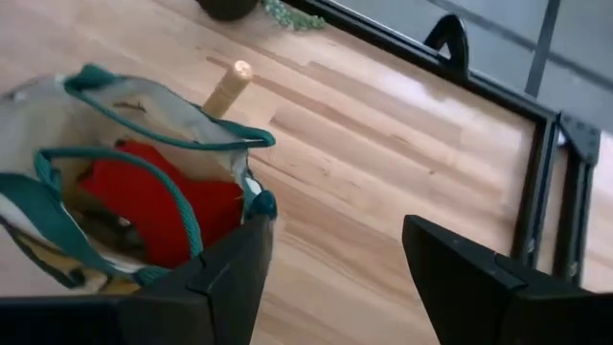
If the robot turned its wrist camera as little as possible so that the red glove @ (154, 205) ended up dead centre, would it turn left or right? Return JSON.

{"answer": "left"}

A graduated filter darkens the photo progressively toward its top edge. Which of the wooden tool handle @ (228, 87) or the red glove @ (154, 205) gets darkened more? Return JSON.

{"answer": "the wooden tool handle"}

